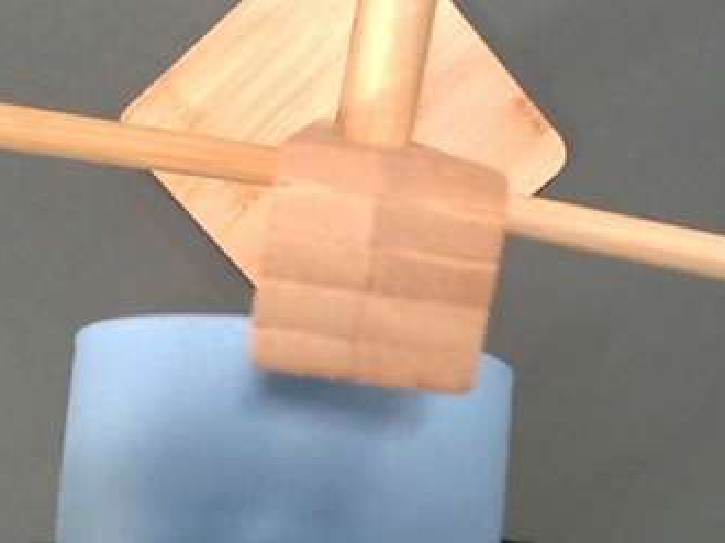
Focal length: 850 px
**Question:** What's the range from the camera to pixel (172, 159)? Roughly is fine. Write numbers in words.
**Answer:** One hundred ninety-three millimetres.

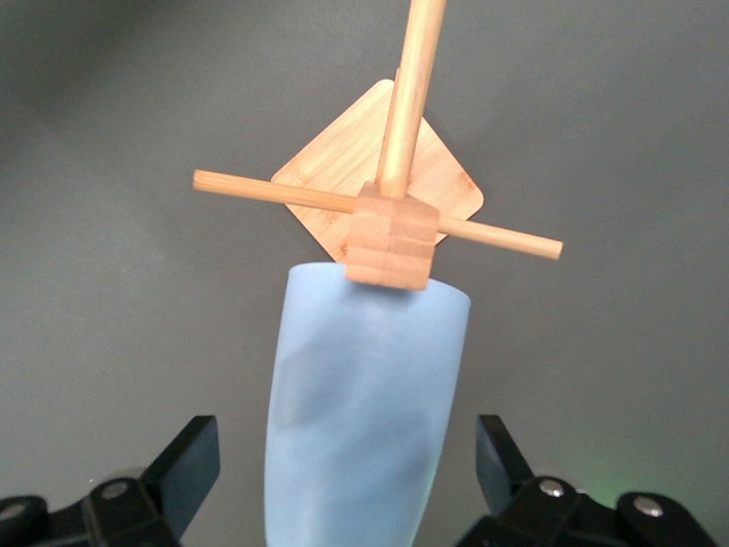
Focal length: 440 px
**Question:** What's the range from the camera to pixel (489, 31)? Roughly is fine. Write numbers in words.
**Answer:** Four hundred thirty-five millimetres.

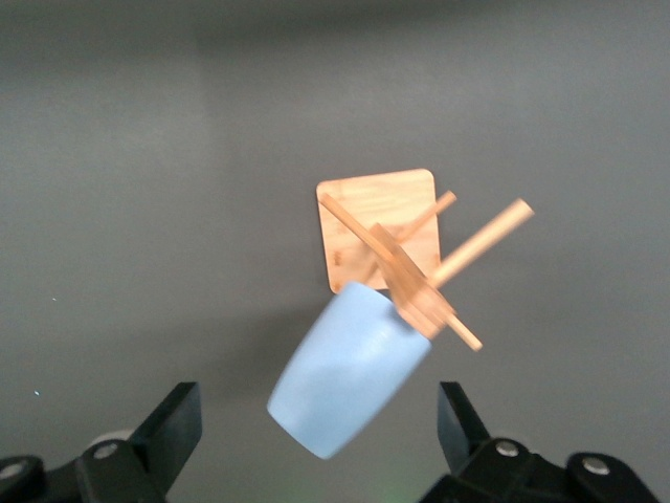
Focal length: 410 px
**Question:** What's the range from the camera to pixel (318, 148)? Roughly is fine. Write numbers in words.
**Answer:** Five hundred sixty-five millimetres.

